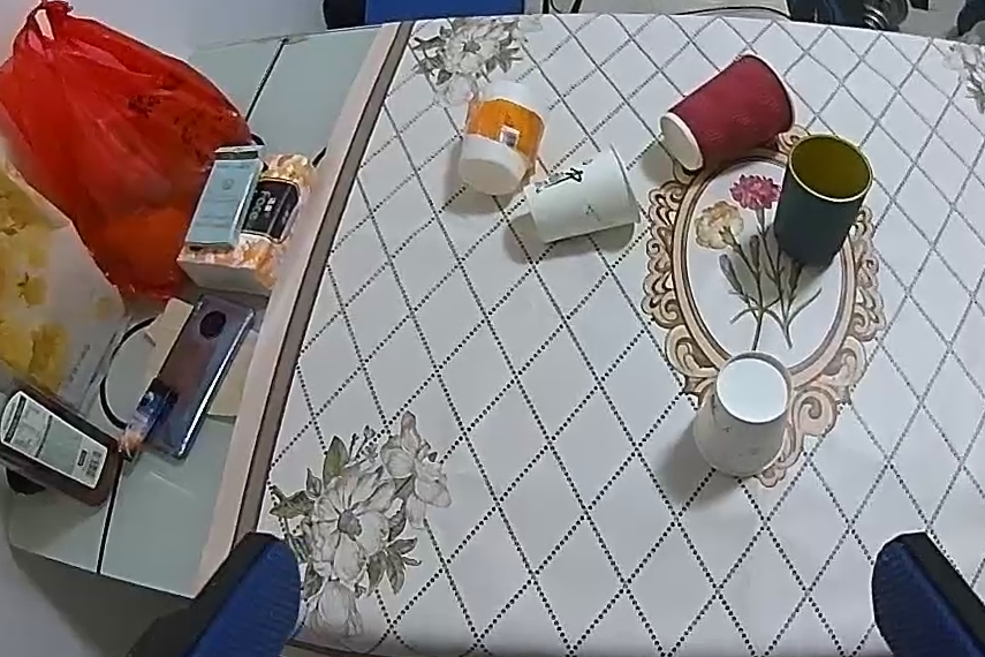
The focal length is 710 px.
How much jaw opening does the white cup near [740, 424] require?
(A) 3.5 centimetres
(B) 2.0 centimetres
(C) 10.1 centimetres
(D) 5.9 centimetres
(D) 5.9 centimetres
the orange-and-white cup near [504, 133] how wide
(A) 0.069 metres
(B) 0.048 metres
(A) 0.069 metres
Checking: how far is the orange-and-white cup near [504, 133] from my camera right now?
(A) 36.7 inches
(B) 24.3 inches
(B) 24.3 inches
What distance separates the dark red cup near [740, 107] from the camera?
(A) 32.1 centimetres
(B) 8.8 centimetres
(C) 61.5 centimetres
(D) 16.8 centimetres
(C) 61.5 centimetres
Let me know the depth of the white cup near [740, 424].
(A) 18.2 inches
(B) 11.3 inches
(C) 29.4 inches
(A) 18.2 inches
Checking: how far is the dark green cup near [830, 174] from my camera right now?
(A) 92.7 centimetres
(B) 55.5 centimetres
(B) 55.5 centimetres
